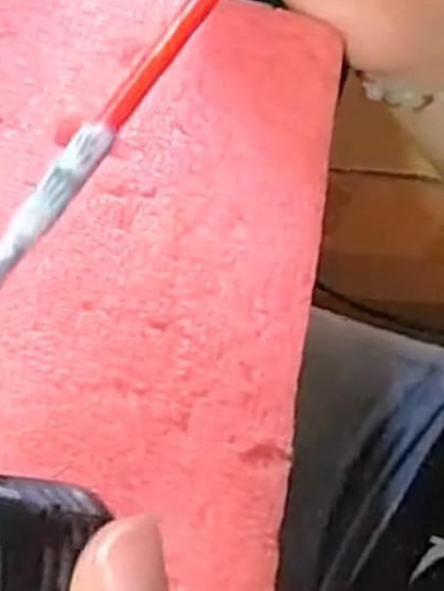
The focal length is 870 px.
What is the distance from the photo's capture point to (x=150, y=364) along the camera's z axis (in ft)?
0.626

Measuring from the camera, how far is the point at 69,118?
21.5 centimetres

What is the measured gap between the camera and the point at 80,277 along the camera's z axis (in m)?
0.198

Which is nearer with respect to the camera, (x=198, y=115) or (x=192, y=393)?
(x=192, y=393)

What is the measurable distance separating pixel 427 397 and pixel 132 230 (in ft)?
1.101

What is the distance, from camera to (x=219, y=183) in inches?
8.46

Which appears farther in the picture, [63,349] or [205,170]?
[205,170]

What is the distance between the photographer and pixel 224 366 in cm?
19.4

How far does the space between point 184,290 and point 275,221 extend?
0.097 ft

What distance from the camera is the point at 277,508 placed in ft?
0.597

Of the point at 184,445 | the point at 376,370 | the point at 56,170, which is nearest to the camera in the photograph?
the point at 56,170

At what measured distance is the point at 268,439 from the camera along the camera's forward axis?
188 mm

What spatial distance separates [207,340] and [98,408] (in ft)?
0.095

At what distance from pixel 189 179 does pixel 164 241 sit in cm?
2.0

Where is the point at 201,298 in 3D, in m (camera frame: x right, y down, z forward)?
(-0.005, 0.000, 0.200)

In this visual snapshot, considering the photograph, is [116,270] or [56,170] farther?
[116,270]

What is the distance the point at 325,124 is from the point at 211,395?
0.081 m

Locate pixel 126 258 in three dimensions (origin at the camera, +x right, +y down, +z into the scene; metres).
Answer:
(-0.023, -0.009, 0.201)

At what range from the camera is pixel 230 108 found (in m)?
0.226

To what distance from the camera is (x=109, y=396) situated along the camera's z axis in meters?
0.186

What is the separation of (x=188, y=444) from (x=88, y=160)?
0.069 m

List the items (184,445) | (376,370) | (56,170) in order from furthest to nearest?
1. (376,370)
2. (184,445)
3. (56,170)

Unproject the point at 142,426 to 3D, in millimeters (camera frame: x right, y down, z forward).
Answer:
(-17, 27, 184)
